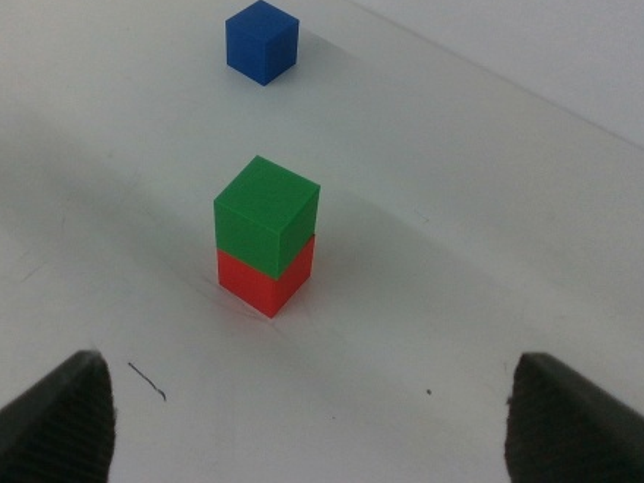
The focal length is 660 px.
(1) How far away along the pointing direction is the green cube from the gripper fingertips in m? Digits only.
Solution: 0.292
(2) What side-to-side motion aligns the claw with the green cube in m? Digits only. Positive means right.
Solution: -0.013
